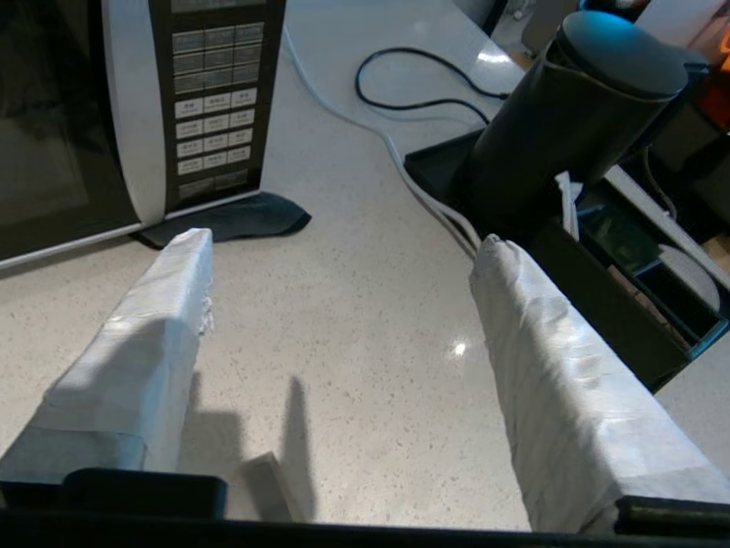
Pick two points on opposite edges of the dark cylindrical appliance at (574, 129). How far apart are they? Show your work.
Real size ~ 11.2 cm
Opposite edges: (521, 81), (612, 164)
Size in pixels = sqrt((612 - 521)**2 + (164 - 81)**2) = 123 px
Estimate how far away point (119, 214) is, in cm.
40.6
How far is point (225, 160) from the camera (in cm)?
40.7
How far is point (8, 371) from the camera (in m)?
0.400
